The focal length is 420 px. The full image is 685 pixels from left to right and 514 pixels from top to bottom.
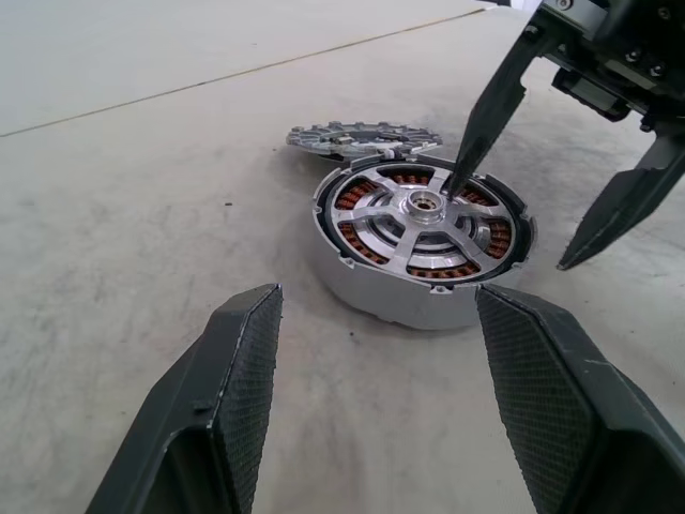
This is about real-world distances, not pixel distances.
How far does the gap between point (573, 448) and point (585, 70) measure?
0.145 m

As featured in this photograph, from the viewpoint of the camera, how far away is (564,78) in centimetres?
16.3

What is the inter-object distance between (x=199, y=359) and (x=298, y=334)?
0.073 meters

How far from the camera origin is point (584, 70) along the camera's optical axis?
0.503ft

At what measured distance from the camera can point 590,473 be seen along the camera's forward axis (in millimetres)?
59

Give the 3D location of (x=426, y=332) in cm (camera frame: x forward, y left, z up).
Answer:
(14.0, -2.7, -2.4)

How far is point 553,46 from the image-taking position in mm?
149

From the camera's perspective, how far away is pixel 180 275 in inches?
5.96

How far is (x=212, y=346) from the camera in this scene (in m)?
0.068

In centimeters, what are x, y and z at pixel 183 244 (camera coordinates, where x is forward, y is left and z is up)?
(16.3, 6.2, 0.6)

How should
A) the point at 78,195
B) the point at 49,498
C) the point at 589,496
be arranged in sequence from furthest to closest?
1. the point at 78,195
2. the point at 49,498
3. the point at 589,496

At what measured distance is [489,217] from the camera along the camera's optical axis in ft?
0.541

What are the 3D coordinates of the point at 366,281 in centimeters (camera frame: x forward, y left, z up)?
(13.7, -0.7, -0.7)

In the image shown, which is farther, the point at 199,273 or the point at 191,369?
the point at 199,273

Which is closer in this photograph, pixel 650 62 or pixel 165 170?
pixel 650 62

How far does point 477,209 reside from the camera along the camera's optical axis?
0.166 metres

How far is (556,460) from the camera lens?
65 mm

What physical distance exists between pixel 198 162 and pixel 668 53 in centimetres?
18.7

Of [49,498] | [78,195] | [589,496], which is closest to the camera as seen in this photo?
[589,496]

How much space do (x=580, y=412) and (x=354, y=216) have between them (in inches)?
4.37

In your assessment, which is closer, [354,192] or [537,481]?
[537,481]

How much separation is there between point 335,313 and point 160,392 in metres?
0.087
